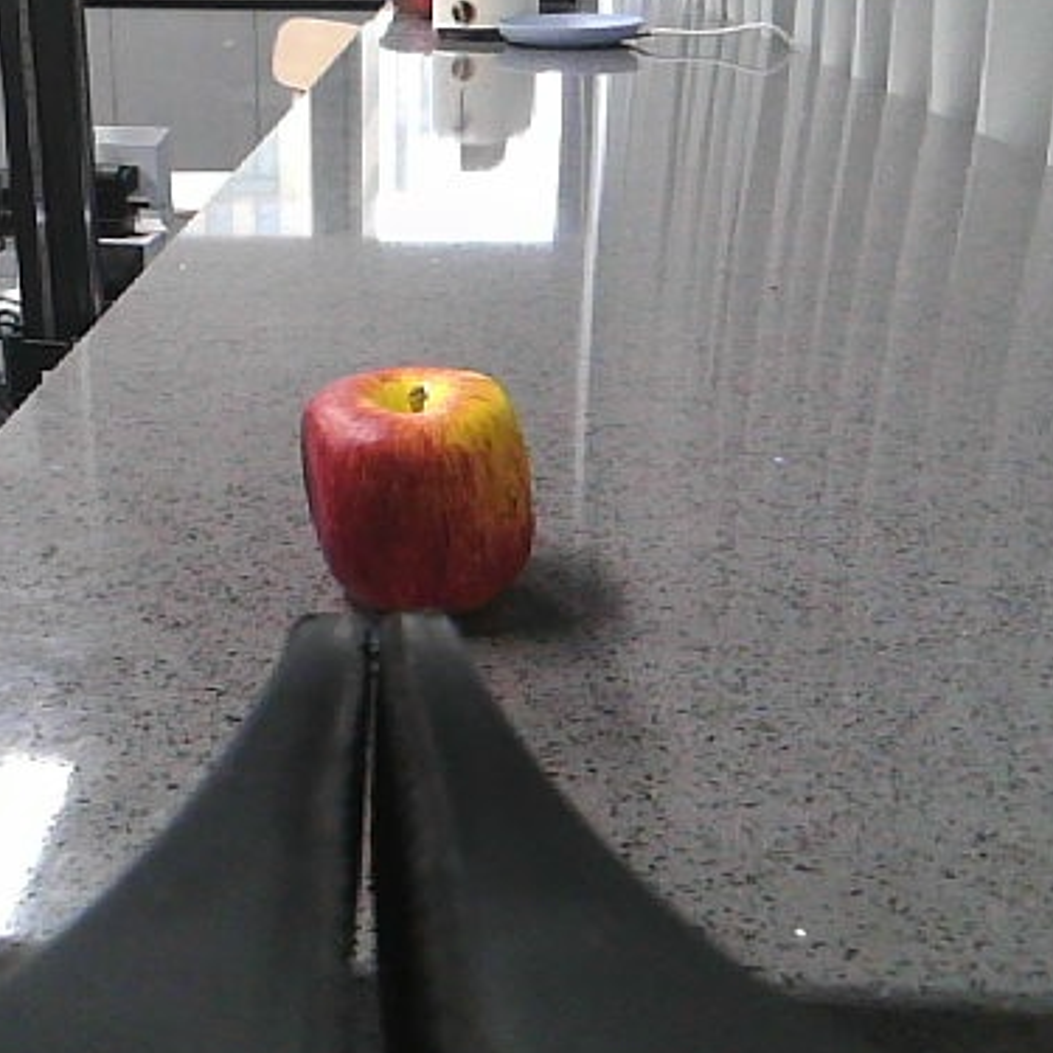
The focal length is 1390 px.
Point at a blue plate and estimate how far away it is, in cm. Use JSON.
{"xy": [537, 32], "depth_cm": 213.6}
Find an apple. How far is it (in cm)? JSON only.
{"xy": [414, 447], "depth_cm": 37.9}
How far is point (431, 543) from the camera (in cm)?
38.6
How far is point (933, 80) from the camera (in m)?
1.457
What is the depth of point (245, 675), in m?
0.371
